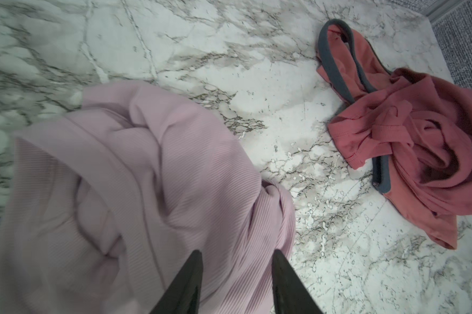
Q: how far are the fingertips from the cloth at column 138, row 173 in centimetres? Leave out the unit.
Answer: 8.9
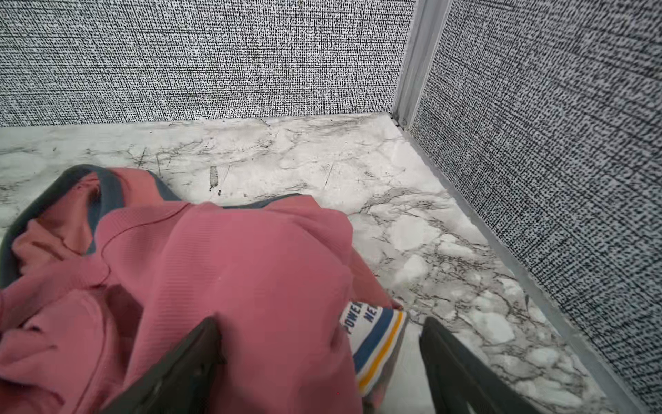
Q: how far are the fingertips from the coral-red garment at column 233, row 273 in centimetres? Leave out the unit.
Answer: 4.3
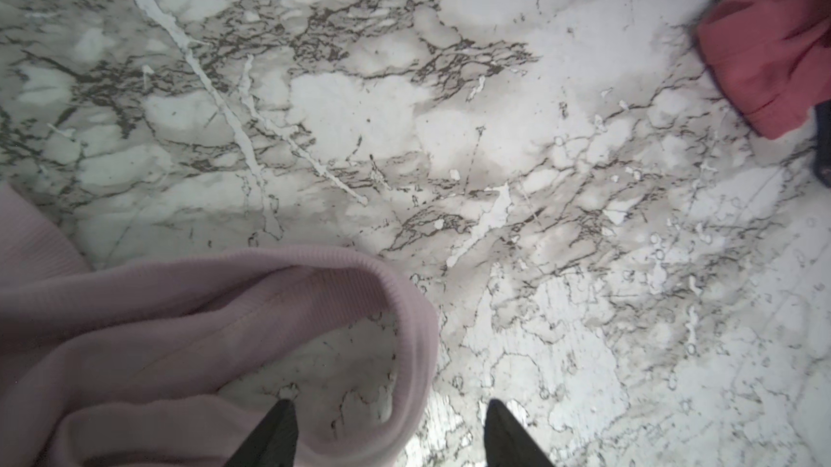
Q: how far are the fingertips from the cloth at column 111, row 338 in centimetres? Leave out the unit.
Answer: 9.2
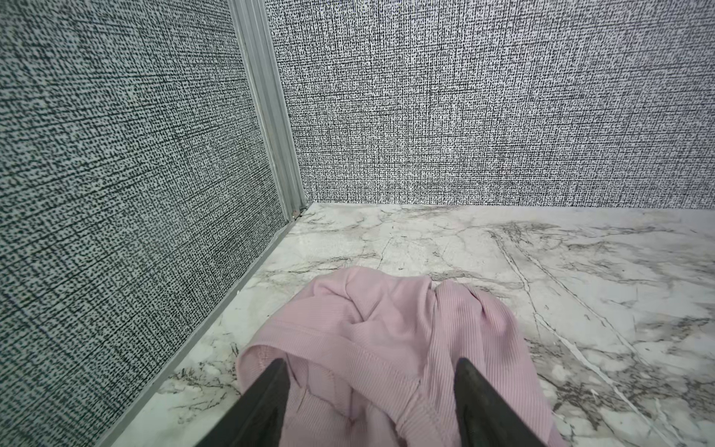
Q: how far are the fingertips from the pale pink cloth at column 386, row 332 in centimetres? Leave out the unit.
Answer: 10.5
